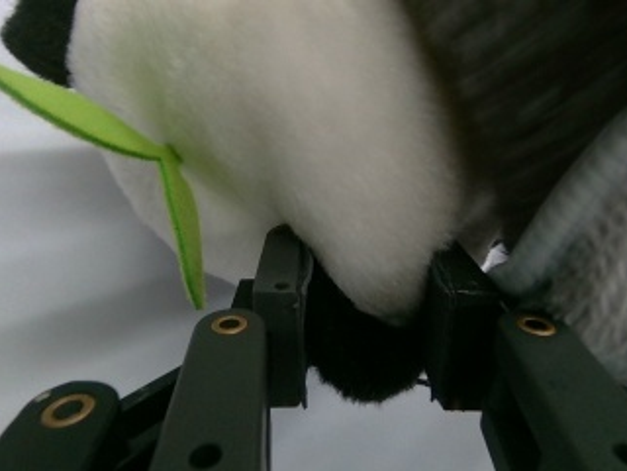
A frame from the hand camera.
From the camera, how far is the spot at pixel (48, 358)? 13.6 centimetres.
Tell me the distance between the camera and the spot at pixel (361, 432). Around 18.1 centimetres.
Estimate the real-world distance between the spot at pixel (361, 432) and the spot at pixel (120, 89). That's roughly 15.8 centimetres.
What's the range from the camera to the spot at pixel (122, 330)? It's 15.2 centimetres away.
